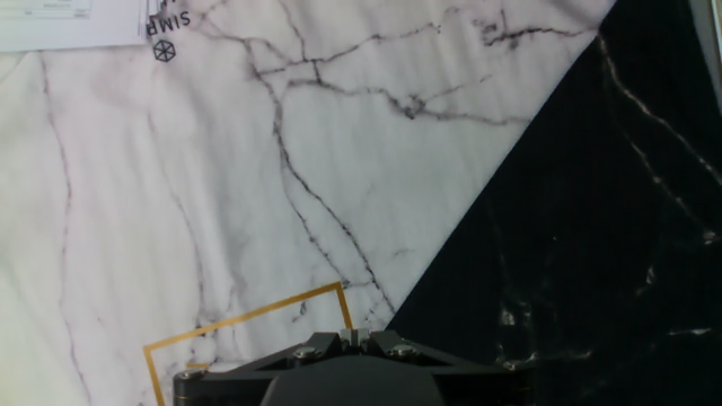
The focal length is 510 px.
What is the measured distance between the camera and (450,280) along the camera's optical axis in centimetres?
41.8

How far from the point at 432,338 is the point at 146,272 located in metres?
0.24

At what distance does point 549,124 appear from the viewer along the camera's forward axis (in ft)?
1.35

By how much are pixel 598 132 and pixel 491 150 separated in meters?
0.09

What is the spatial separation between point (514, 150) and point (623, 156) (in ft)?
0.28

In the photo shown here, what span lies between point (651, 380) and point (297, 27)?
0.41 metres

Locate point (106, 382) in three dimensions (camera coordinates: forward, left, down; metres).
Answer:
(0.428, 0.215, 0.154)

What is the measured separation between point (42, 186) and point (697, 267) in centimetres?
53.8

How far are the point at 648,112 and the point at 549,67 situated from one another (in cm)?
8.6

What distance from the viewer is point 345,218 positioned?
42.0 cm

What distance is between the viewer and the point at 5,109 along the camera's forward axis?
0.42 metres

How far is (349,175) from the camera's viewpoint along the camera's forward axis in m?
0.42

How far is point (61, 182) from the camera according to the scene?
423 mm

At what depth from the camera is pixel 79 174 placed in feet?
1.39

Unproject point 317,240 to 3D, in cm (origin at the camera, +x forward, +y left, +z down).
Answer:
(42.1, 3.9, 3.5)

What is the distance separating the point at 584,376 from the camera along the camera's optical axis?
0.42 meters

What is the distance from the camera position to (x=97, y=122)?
42.0 centimetres

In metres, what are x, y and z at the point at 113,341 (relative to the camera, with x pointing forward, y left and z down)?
(0.427, 0.209, 0.119)
